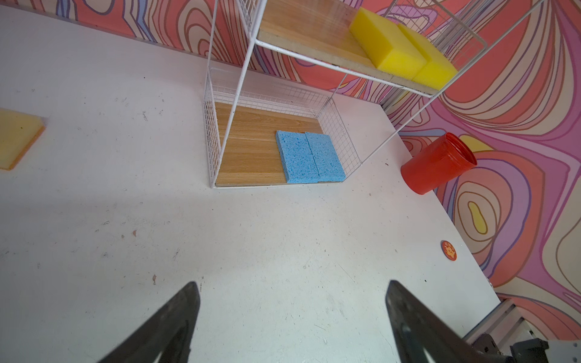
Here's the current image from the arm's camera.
The side-to-side move that centers the gripper on the bottom board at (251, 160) is 8 cm left.
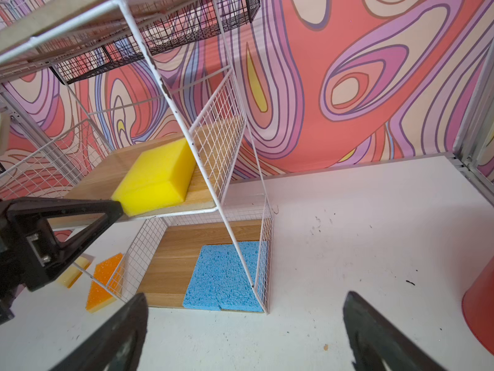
The side-to-side move that centers the gripper on the yellow sponge at (152, 187) is 9 cm left.
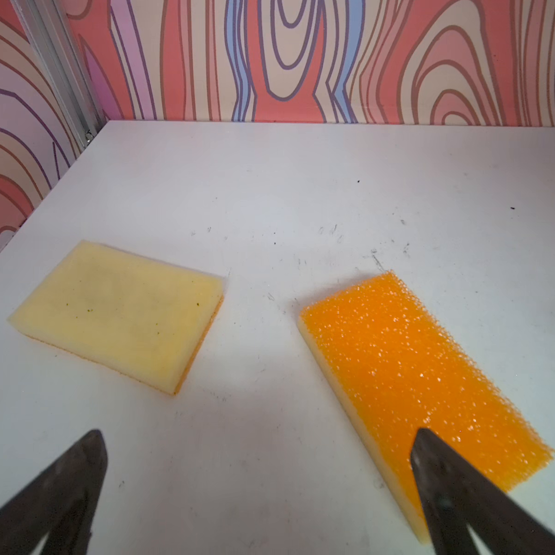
The side-to-side move that centers the gripper on the orange sponge is 8 cm right.
